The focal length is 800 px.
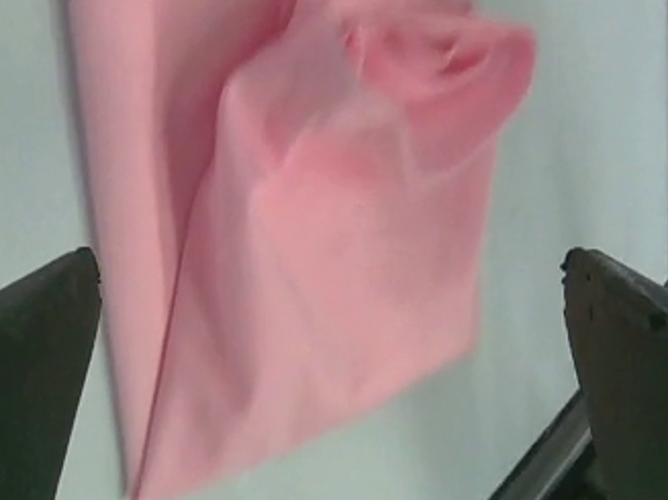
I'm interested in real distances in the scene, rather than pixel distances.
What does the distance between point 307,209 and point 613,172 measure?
14.31 inches

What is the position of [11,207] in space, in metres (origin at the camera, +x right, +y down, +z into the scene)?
(-0.091, -0.012, 0.225)

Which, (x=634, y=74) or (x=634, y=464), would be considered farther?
(x=634, y=74)

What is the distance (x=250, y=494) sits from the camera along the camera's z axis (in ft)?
1.064

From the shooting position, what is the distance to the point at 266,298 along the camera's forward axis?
0.873 feet

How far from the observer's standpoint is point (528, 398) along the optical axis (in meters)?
0.514

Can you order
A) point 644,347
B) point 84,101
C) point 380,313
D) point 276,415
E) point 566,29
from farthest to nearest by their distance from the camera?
point 566,29 > point 380,313 > point 276,415 > point 84,101 > point 644,347

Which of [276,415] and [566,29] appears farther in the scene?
[566,29]

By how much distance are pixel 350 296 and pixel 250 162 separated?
7.9 centimetres

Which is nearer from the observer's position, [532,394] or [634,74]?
[532,394]

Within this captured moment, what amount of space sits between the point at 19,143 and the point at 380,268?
14.9 cm

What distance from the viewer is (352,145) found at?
28.0 cm

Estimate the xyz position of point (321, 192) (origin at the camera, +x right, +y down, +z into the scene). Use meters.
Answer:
(-0.004, -0.020, 0.282)

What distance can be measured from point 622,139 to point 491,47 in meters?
0.288

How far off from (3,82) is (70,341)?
0.366ft

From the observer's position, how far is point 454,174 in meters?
0.327

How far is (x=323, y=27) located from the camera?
25.8cm

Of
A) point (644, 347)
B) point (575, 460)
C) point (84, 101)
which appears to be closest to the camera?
point (644, 347)

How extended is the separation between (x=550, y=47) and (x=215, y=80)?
0.279m

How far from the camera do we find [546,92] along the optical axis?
0.473 m

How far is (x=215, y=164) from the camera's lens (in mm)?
253

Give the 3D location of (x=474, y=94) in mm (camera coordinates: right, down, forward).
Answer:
(58, -64, 323)

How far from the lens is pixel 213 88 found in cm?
25.8
